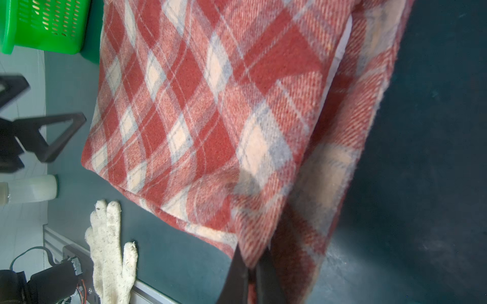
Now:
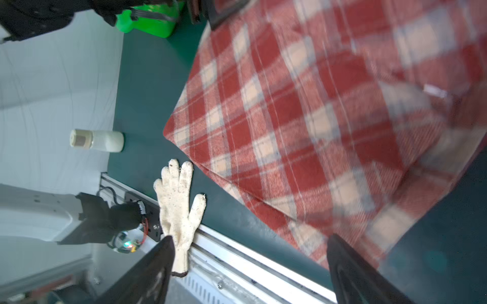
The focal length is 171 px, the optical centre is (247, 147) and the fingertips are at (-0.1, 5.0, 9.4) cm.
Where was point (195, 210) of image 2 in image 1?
[126, 265]
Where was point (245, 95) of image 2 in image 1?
[149, 82]
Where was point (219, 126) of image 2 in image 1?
[133, 132]
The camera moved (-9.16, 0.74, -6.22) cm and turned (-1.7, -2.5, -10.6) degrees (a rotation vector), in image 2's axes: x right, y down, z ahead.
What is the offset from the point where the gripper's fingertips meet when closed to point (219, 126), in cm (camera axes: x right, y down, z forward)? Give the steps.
Same point in image 1: (133, 132)
Lens distortion: small
With the camera's turn undone = (133, 132) rotated by (1.7, 2.5, 10.6) degrees = (148, 108)
Disparity in x = 148 - 219 = -71 px
Pixels from centre = 148 - 247 = -99 px
Depth = (focal length * move right - pixels from centre * move ahead) / disparity = (171 * (-9.16) - (-99) * (-6.22)) / (-71) = (-1566.36 - 615.78) / (-71) = -2182.14 / (-71) = 30.7 cm
Right of the camera ≈ -5.2 cm
Down from the camera ≈ -3.5 cm
Offset = (right, down, depth) - fingertips = (-5.2, -3.5, 30.7) - (-0.1, 5.0, 9.4) = (-5.1, -8.5, 21.3) cm
Is that point where the fingertips would close? no
